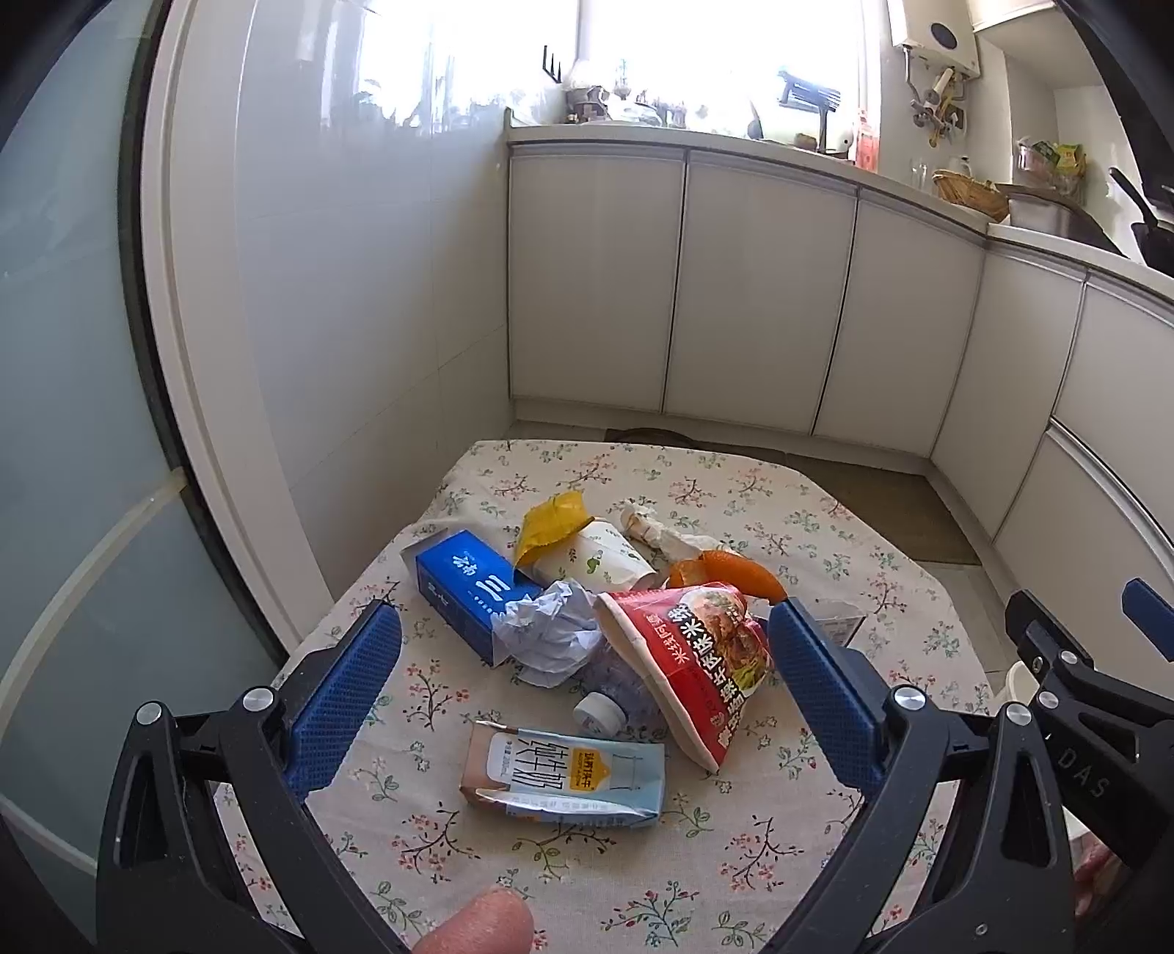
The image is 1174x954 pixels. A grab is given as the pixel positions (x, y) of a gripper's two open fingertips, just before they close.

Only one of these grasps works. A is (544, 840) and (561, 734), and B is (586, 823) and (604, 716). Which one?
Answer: A

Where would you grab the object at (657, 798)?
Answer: [[542, 727], [575, 844]]

